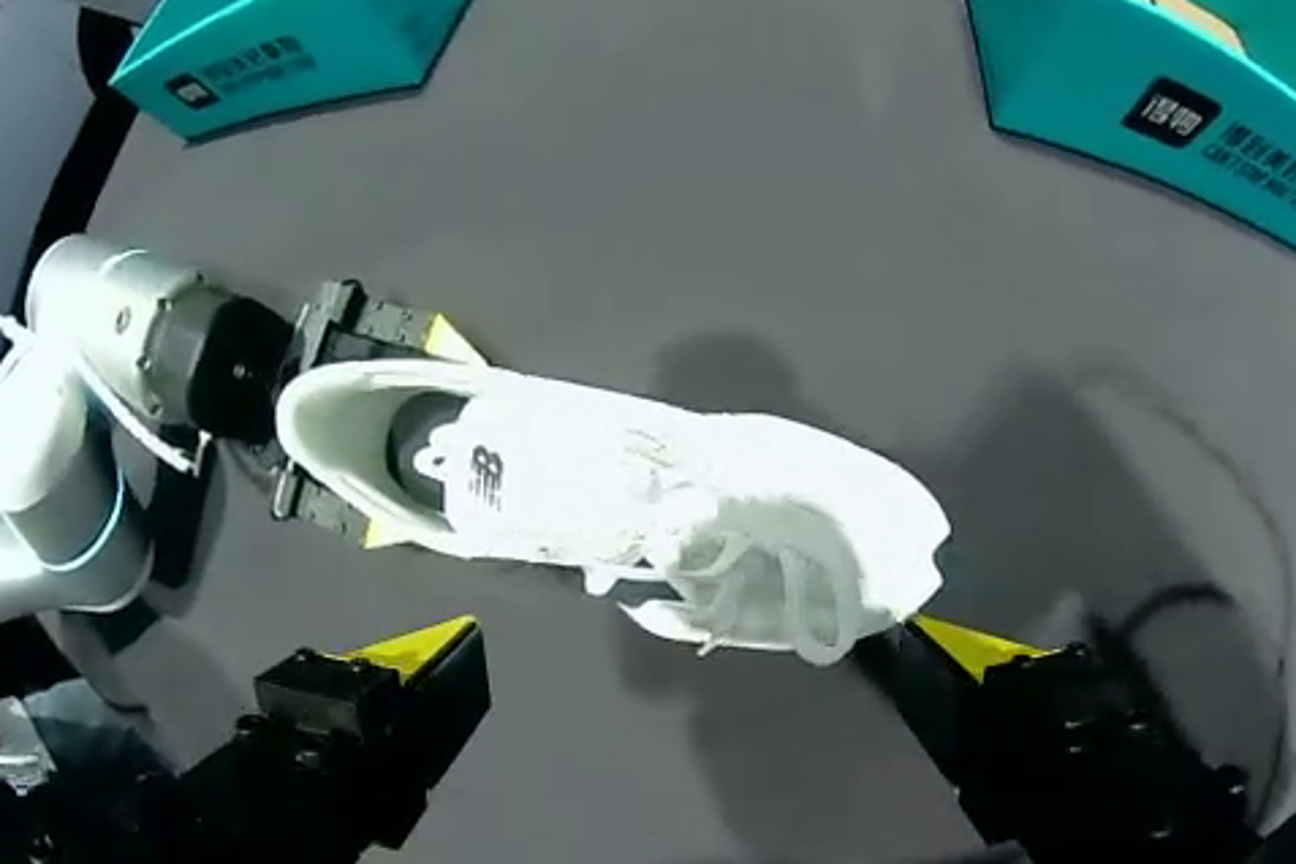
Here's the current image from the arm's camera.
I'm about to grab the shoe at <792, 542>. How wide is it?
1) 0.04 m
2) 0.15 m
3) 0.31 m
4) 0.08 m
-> 4)
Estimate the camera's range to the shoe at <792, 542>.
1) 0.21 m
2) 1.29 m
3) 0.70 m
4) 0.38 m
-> 1)
